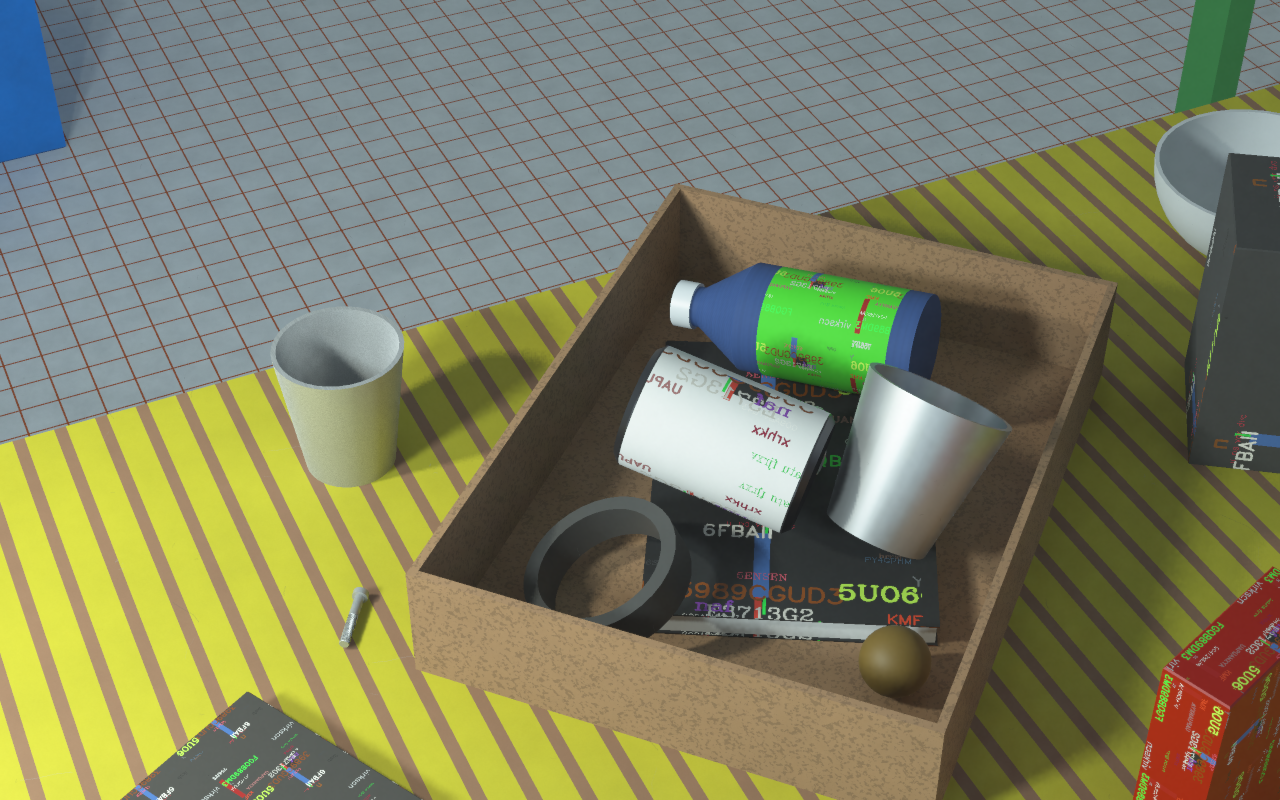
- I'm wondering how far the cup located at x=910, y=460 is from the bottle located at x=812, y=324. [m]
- Estimated: 0.16 meters.
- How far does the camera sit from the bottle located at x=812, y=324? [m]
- 1.28 meters from the camera.
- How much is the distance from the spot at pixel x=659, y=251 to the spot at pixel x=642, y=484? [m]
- The distance is about 0.19 meters.
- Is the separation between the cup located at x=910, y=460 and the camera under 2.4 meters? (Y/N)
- Y
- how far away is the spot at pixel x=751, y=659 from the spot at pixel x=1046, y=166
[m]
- That's roughly 0.55 meters.
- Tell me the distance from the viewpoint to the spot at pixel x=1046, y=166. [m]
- The spot at pixel x=1046, y=166 sits about 1.56 meters away.
